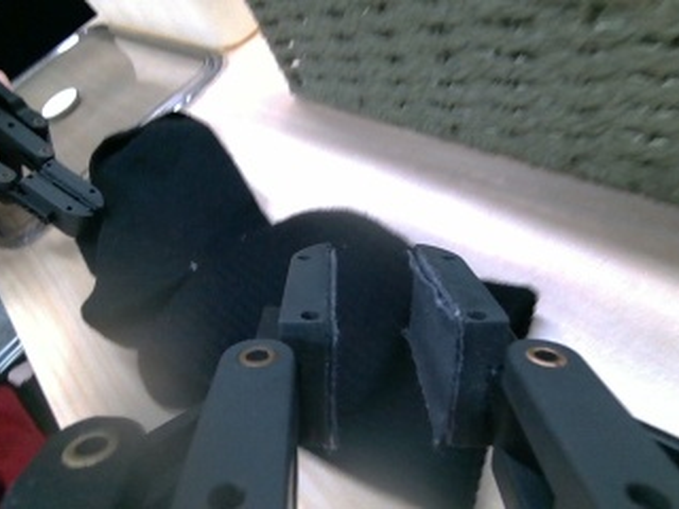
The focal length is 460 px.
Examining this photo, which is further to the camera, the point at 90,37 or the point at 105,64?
the point at 90,37

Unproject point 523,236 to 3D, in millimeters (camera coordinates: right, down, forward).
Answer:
(66, -6, 166)

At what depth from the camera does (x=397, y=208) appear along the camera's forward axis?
196mm

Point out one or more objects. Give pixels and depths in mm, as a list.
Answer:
- dark fabric (202, 264): 202 mm

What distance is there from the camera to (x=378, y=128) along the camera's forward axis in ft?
0.754

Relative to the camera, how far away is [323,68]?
0.761 feet

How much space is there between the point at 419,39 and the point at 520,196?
0.071m

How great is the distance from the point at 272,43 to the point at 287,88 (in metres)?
0.039

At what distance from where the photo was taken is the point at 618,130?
14.5 centimetres

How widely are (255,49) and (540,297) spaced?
27.4cm

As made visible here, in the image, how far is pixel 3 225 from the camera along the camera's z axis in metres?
0.308

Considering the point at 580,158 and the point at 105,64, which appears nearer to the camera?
the point at 580,158

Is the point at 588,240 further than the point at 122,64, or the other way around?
the point at 122,64

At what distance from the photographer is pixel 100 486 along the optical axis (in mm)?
49

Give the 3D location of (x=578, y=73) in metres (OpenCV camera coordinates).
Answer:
(0.073, -0.055, 0.140)

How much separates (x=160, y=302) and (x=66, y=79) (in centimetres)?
36.7

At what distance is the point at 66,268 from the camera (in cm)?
26.0

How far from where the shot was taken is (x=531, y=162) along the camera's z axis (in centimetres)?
18.1
